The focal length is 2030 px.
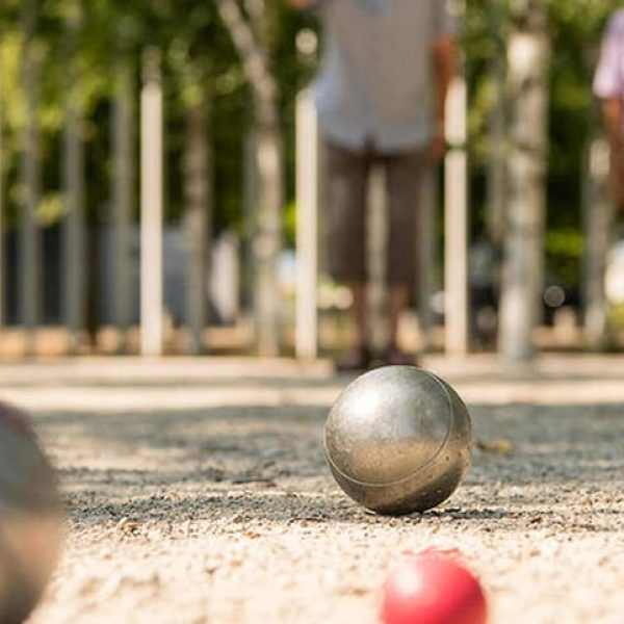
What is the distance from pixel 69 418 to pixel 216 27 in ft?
24.2

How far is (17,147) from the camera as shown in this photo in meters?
22.0

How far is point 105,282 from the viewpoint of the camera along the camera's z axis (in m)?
30.9

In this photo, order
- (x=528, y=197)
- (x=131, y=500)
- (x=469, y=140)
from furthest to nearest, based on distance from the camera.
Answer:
(x=469, y=140) > (x=528, y=197) > (x=131, y=500)

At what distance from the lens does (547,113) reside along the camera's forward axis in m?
21.8

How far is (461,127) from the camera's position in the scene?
16703mm

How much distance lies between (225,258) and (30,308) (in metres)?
17.9

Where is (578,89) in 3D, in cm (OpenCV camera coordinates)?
(242, -202, 1845)

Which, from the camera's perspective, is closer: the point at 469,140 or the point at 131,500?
the point at 131,500

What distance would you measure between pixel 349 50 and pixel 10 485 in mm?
7673

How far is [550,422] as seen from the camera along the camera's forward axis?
858 cm

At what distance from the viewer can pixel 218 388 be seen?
1122 centimetres

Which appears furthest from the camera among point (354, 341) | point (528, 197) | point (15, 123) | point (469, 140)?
point (15, 123)

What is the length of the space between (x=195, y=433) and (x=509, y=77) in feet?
27.2

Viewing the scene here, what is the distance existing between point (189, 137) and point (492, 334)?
421 cm

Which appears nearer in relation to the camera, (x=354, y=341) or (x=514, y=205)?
(x=354, y=341)

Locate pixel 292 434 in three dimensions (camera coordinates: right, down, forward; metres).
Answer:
(-0.08, 0.48, 7.95)

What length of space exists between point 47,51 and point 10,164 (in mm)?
6247

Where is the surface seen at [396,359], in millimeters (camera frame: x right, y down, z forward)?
(447, 250, 10727)

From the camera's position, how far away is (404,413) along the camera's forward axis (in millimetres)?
4949

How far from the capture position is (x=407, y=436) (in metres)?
4.93

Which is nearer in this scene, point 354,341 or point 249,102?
point 354,341

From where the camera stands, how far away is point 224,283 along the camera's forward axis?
3447 centimetres
